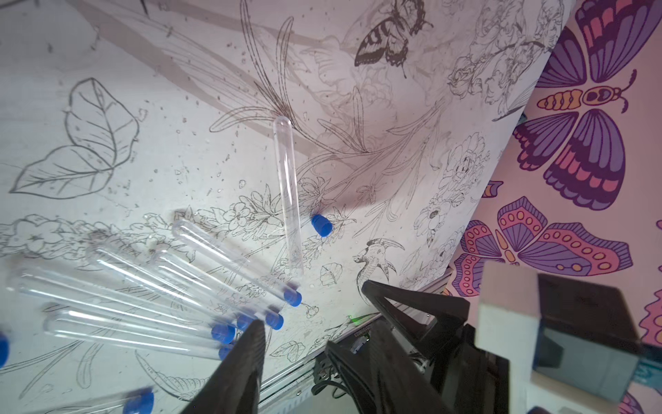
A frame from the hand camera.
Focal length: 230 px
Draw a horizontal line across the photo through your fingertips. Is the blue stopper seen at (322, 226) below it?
no
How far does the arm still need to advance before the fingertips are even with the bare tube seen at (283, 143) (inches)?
4.7 inches
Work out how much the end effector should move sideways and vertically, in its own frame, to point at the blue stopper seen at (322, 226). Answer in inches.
right 0.1 inches and down 1.2 inches
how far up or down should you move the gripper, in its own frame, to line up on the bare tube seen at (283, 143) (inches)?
up 1.8 inches
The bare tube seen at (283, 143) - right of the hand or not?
no
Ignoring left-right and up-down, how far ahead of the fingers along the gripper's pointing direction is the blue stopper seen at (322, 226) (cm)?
12.6 centimetres
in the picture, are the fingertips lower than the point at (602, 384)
no
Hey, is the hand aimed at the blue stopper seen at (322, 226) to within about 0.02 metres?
no
